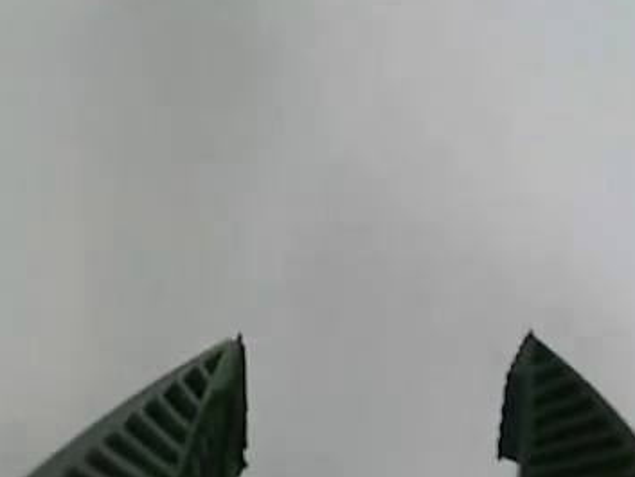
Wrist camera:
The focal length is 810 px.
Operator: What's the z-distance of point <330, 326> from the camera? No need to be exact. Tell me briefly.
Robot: 31 cm.
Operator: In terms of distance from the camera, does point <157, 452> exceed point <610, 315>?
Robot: no
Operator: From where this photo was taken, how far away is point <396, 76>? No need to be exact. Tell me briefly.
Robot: Close to 34 cm.
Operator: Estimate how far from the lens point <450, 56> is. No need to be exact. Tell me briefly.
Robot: Roughly 34 cm from the viewpoint.
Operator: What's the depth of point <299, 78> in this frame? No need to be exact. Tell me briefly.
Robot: Depth: 33 cm.
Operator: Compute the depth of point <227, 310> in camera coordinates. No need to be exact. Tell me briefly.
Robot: Estimated at 30 cm.
